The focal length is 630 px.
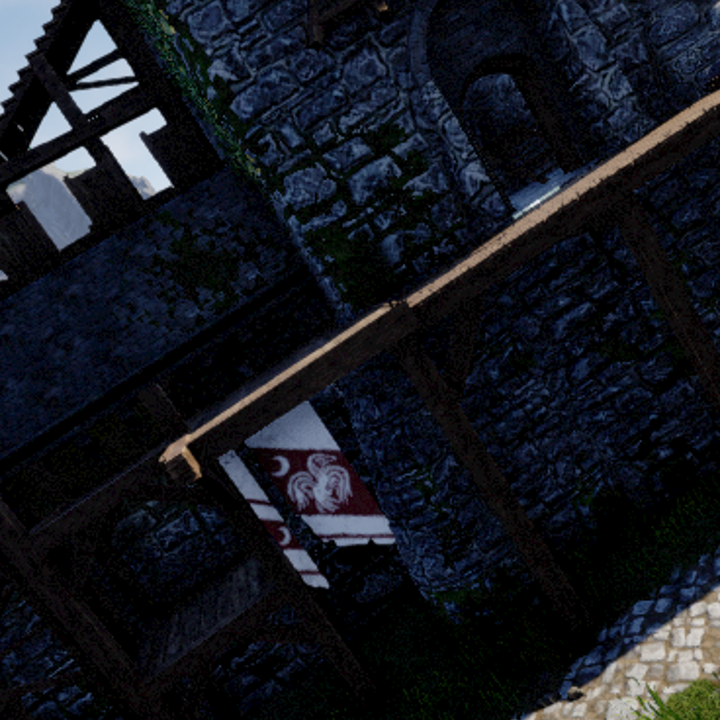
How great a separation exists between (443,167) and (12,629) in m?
12.9

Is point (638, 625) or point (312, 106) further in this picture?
point (312, 106)

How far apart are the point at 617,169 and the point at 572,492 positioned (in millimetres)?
5696

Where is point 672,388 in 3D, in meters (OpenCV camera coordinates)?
(5.93, 0.57, 11.79)

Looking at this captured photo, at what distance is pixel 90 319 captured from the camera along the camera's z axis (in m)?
12.8

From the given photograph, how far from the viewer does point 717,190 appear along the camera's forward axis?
12.3m

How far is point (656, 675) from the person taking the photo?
816 centimetres

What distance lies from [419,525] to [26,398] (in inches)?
323

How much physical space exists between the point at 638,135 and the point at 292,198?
6.75 metres

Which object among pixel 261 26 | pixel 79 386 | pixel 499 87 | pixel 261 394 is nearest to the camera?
pixel 261 394

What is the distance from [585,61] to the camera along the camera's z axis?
12237 millimetres

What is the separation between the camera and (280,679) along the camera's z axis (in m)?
14.2

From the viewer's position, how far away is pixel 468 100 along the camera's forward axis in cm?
2006

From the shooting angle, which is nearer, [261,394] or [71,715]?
[261,394]

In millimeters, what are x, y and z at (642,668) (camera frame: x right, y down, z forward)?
(3915, 4278, 8390)

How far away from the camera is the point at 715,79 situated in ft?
38.9

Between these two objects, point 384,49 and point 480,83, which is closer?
point 384,49

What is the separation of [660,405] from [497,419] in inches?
123

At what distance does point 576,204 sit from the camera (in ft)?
30.8

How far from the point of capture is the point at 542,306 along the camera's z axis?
11.8 meters

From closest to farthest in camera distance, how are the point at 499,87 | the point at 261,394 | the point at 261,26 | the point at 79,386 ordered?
the point at 261,394 → the point at 261,26 → the point at 79,386 → the point at 499,87

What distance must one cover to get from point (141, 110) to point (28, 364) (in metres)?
6.25

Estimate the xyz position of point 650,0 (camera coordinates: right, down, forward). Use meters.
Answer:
(5.56, -6.81, 12.31)
